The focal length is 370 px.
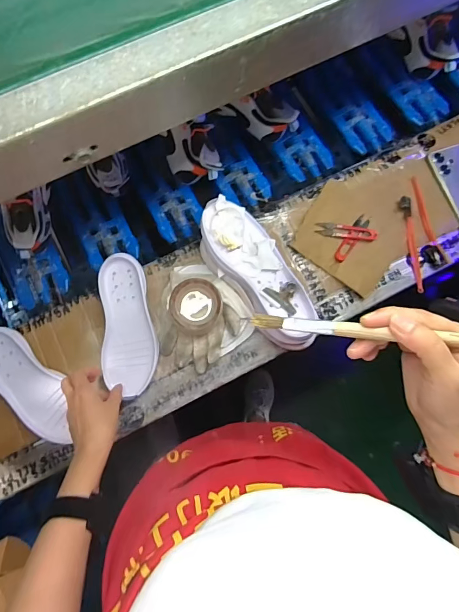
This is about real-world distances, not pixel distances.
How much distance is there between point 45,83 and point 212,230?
0.333 m

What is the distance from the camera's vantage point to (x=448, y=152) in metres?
0.691

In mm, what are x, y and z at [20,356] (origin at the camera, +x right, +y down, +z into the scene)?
(-339, 77, 575)

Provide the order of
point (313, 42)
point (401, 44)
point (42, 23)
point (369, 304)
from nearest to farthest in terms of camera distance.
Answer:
point (42, 23)
point (313, 42)
point (369, 304)
point (401, 44)

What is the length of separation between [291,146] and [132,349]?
49.5cm

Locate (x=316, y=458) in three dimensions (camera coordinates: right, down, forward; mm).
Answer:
(109, 197, 528)

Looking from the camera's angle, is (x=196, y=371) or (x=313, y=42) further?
(x=196, y=371)

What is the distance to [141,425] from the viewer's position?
1.966ft

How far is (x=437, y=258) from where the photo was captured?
674 mm

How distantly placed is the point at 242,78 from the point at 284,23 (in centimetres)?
5.6

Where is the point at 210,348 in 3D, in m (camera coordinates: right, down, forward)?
(-0.035, 0.063, 0.598)

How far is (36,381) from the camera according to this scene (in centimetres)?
57.7

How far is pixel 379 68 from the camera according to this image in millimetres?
754

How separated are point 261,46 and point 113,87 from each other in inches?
5.38

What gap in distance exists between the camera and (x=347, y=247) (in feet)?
2.141

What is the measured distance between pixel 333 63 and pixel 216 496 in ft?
2.843

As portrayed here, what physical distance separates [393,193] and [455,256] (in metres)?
0.155

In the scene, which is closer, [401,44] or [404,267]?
[404,267]

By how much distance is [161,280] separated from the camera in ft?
2.046

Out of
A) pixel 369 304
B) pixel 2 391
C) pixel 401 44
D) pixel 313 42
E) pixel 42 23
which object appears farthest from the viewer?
pixel 401 44

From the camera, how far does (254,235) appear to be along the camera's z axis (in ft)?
1.925

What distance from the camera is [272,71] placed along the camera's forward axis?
0.343 m

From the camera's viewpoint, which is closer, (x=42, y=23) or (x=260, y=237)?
(x=42, y=23)
